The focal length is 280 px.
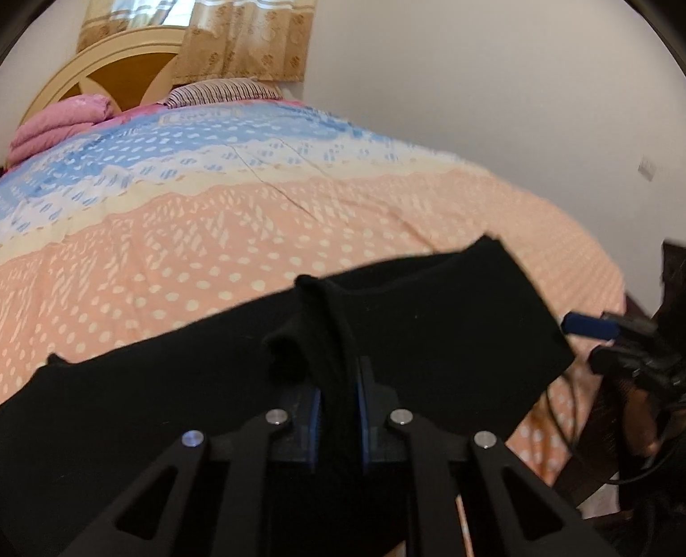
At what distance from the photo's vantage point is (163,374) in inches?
4.15

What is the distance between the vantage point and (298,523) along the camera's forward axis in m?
0.073

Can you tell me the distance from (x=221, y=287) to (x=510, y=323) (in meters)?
0.211

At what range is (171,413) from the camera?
95 millimetres

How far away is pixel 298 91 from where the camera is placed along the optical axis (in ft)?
5.336

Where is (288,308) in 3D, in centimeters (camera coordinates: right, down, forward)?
(-3.0, 1.7, 15.0)

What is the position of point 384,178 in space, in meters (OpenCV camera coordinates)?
(0.067, -0.164, 0.426)

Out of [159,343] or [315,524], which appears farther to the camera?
[159,343]

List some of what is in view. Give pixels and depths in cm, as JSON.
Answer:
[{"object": "black pants", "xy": [436, 328], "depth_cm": 15.8}]

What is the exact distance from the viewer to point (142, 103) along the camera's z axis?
1.013 meters

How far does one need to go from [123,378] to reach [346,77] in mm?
2210

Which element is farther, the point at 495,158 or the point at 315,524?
the point at 495,158

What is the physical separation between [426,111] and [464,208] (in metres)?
1.313

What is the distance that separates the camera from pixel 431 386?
134mm

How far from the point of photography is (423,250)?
0.258m

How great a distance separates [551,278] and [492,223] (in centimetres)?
11.3

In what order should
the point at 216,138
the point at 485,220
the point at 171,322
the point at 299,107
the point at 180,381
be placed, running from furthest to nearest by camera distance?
the point at 299,107
the point at 216,138
the point at 485,220
the point at 171,322
the point at 180,381

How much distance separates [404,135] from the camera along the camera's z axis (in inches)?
58.51
